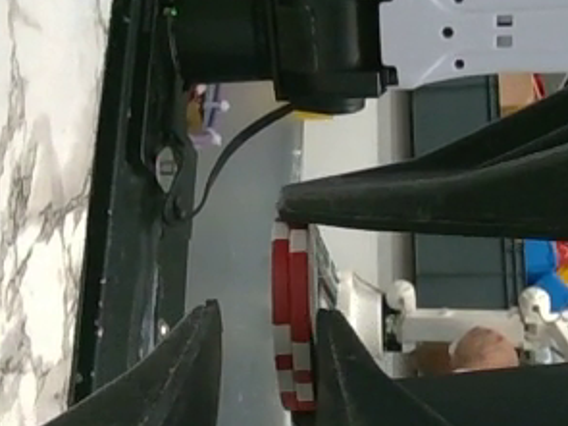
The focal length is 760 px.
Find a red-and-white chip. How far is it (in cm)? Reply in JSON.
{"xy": [291, 241], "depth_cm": 13.9}
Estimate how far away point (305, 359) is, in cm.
13.5
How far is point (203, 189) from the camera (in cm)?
55.4
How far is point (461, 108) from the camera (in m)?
2.37
